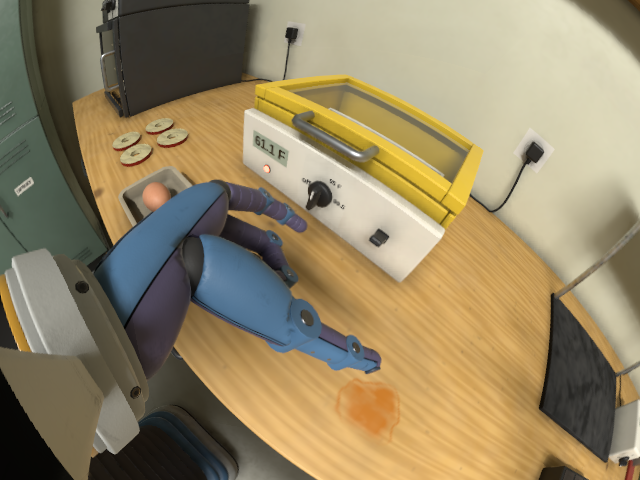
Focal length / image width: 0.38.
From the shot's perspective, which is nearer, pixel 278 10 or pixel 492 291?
pixel 492 291

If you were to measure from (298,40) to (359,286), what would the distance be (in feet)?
2.452

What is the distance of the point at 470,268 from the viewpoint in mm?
386

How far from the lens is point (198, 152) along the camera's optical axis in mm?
423

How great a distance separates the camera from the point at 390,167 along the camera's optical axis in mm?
268

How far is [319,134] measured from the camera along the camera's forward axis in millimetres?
256

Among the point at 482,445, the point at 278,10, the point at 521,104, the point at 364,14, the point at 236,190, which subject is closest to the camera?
the point at 236,190

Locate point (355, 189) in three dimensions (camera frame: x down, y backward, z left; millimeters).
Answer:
(-62, -294, -43)

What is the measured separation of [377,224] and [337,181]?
0.074 metres

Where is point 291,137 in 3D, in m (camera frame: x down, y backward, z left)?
(-0.139, -0.312, 0.039)

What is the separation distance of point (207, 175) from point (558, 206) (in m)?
0.776

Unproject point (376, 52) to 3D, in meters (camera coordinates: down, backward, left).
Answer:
(-0.482, -0.492, -0.145)

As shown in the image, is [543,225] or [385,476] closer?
[385,476]

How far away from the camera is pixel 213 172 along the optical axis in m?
0.395

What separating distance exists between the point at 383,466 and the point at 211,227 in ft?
0.946

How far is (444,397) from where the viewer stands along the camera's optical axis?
23.9 cm

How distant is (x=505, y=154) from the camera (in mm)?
437

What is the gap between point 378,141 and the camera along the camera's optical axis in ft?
0.876

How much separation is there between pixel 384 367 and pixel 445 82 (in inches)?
23.23

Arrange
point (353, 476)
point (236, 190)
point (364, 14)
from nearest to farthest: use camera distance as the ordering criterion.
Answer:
point (236, 190) < point (353, 476) < point (364, 14)

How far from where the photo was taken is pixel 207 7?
40.7 cm

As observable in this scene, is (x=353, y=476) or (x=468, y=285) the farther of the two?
(x=468, y=285)

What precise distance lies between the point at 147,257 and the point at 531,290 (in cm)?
62.2
